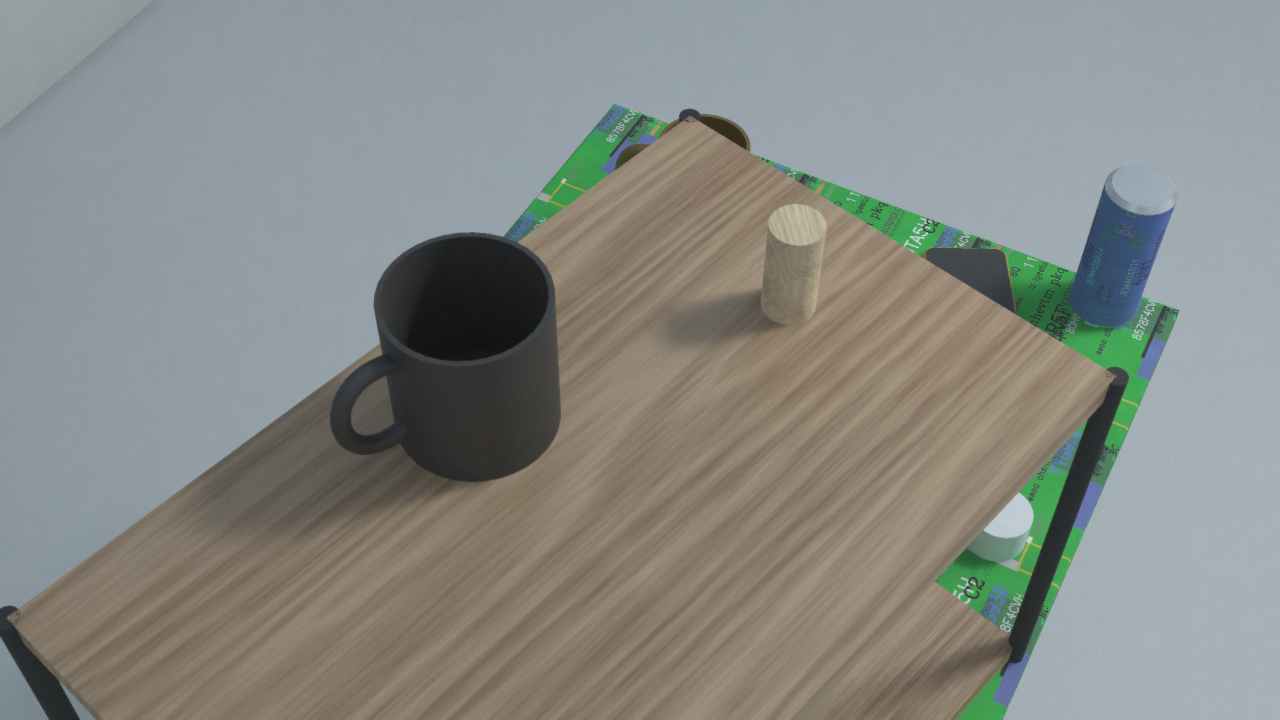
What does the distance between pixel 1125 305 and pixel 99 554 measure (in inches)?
31.82

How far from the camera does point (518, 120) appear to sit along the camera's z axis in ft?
8.889

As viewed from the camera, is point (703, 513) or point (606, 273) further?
point (606, 273)

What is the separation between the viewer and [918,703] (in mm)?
1039

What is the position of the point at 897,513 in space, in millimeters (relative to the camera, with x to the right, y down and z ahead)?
(128, 77, 796)

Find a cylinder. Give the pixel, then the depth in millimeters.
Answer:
(792,263), 839 millimeters

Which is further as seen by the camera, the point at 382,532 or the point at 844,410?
the point at 844,410

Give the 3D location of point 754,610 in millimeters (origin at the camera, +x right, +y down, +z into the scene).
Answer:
(54, 119, 760)

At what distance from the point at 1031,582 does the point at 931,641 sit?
0.303 feet

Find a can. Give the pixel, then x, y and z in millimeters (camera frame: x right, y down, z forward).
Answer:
(1122, 245), at (362, -86, 1198)

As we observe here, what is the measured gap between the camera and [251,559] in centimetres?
77.6

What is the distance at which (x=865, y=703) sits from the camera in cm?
103.8

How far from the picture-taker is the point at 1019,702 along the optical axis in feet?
6.601

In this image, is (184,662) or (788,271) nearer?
(184,662)

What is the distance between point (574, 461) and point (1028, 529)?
1.410 ft

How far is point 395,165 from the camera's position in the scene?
2636mm

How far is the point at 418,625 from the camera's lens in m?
0.753

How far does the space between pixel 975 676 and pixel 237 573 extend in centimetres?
51.2

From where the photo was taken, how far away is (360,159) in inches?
104.12
